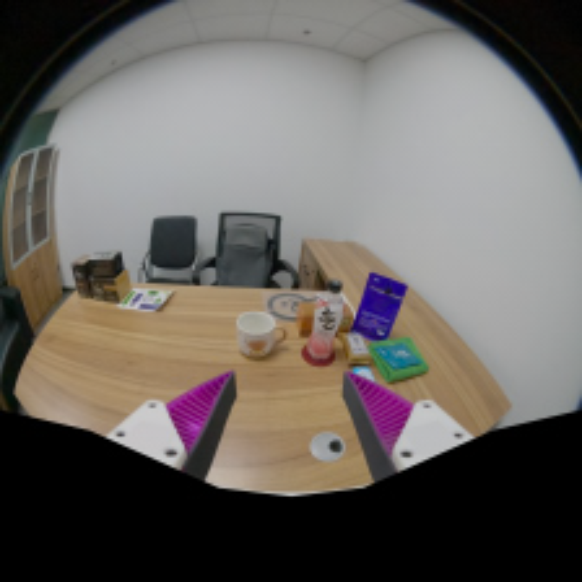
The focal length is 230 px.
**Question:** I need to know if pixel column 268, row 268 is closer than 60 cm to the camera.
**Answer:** no

